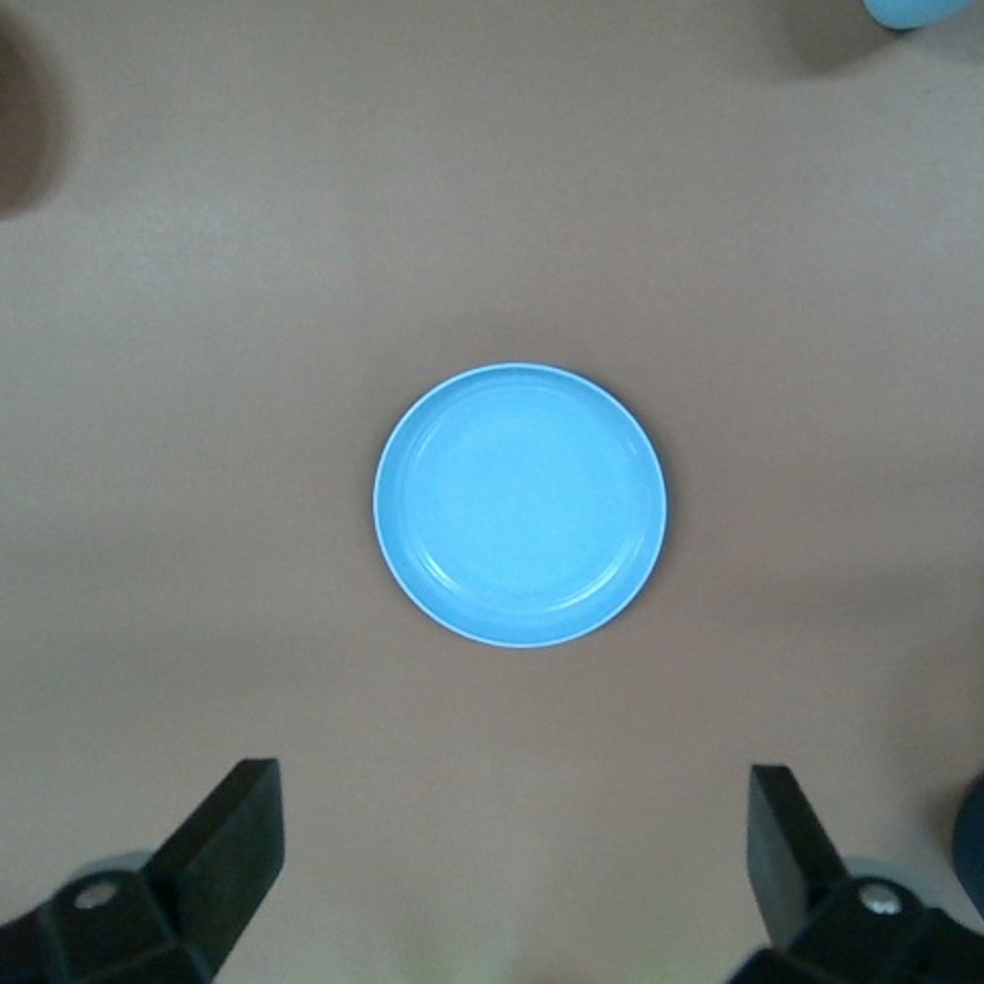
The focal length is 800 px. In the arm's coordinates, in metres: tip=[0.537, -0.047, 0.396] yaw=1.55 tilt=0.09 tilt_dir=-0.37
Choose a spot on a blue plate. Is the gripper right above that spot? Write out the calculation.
Blue plate: pixel (519, 507)
Spot straight below the gripper: (570, 469)
Error right in the image ≈ -0.035 m
Error up in the image ≈ -0.027 m
Image right, in the arm's axes = (cos(yaw), sin(yaw)) = (cos(1.55), sin(1.55)) = (0.021, 1.000)
Image up, in the arm's axes = (-sin(yaw), cos(yaw)) = (-1.000, 0.021)
Move = error right * image right + error up * image up = -0.035 * (0.021, 1.000) + (-0.027) * (-1.000, 0.021) = (0.026, -0.036) m
Goal = tip + move = (0.537, -0.047) + (0.026, -0.036) = (0.563, -0.083) m
Distance to move = sqrt(0.026^2 + (-0.036)^2) = 0.044 m
Lined up (within 0.02 m)? 0.044 >= 0.02, so no
